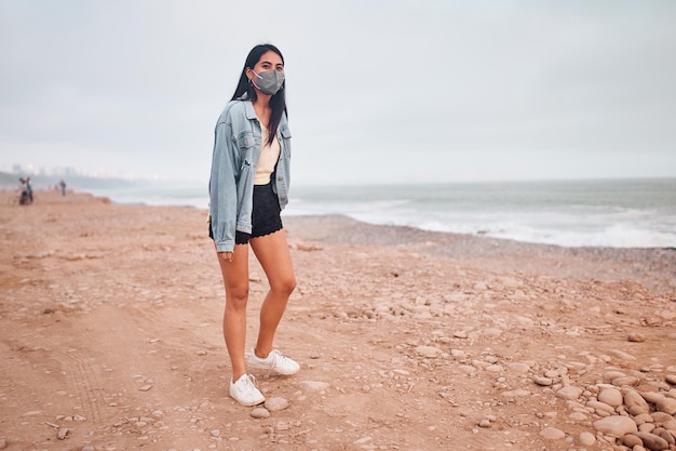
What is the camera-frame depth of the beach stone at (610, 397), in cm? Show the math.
Edges: (597, 397), (623, 397)
Real span parallel to the image plane ~ 18.1 cm
Apparent span = 623 - 597 = 26 px
Focal length ~ 420 px
Distance from the camera = focal length * real span / apparent span = 420 * 18.1 / 26 = 292.4 cm
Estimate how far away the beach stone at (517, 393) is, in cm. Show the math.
Edges: (501, 395), (530, 392)
Real span parallel to the image plane ~ 21.3 cm
Apparent span = sqrt((530 - 501)**2 + (395 - 392)**2) = 29 px
Distance from the camera = focal length * real span / apparent span = 420 * 21.3 / 29 = 308.5 cm
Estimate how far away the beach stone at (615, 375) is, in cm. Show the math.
Edges: (604, 380), (622, 372)
Real span parallel to the image plane ~ 14.7 cm
Apparent span = sqrt((622 - 604)**2 + (380 - 372)**2) = 20 px
Distance from the camera = focal length * real span / apparent span = 420 * 14.7 / 20 = 308.7 cm
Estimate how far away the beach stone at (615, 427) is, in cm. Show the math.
Edges: (593, 426), (637, 426)
Real span parallel to the image plane ~ 26.8 cm
Apparent span = 637 - 593 = 44 px
Distance from the camera = focal length * real span / apparent span = 420 * 26.8 / 44 = 255.8 cm
